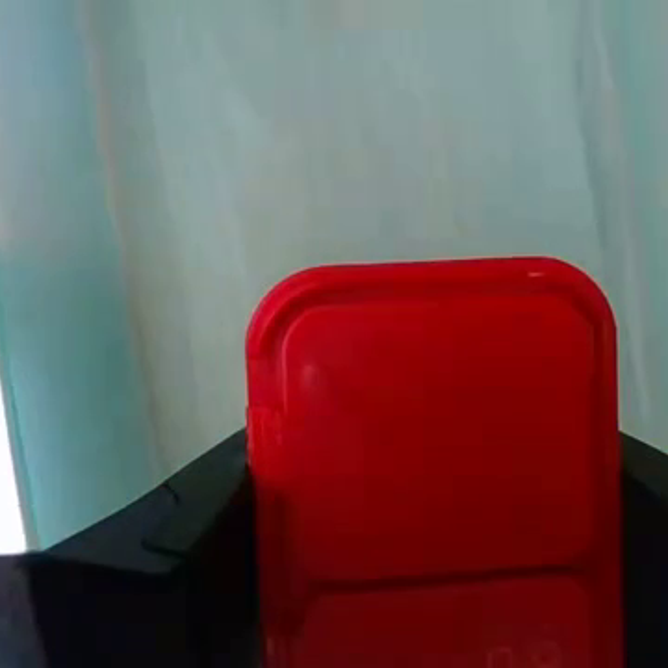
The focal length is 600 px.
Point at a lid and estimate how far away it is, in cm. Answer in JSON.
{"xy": [429, 373], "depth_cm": 7.3}
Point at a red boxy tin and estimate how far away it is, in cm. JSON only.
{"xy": [429, 427], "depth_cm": 7.4}
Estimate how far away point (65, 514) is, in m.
0.199
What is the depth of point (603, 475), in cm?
7.6
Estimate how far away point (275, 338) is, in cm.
7.4
